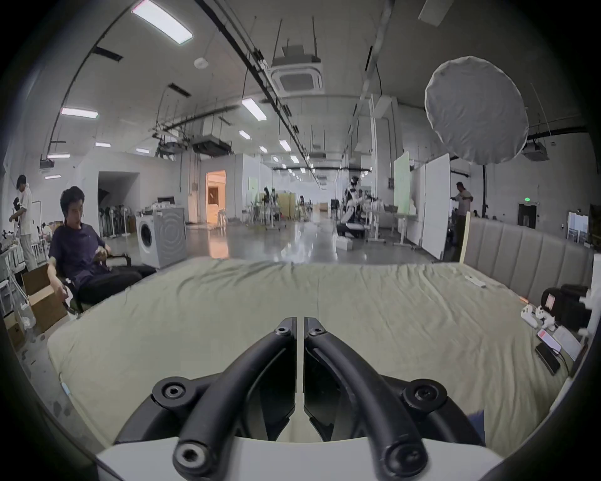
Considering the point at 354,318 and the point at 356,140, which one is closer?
the point at 354,318

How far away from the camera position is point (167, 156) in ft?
18.05

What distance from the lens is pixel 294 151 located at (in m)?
7.33

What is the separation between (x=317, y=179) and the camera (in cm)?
716.5

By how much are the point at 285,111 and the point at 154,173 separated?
5.63 metres

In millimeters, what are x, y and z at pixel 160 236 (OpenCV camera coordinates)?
(-1857, -65, 1888)

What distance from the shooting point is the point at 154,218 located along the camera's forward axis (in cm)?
177.1

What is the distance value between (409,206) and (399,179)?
0.94 m

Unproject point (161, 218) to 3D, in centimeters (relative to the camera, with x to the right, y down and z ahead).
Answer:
(-185.3, -29.8, 188.5)

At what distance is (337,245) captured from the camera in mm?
3405

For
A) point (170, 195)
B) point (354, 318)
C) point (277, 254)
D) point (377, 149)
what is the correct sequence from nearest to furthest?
point (354, 318) < point (277, 254) < point (377, 149) < point (170, 195)

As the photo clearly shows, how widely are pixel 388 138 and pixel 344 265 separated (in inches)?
239.03

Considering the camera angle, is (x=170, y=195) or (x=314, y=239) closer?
(x=314, y=239)

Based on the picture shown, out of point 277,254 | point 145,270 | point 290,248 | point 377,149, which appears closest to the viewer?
point 145,270

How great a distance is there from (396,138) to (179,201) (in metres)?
8.65

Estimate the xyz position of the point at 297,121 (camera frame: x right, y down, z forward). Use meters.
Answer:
(-0.134, -5.001, 6.368)

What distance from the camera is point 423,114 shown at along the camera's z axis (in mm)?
4917

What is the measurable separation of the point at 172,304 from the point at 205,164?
7.88 metres

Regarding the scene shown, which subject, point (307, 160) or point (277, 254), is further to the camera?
point (307, 160)

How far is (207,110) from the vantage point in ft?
14.88

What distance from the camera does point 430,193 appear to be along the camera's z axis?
106.10 inches

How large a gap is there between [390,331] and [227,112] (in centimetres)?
770.8

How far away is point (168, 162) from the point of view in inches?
220.64
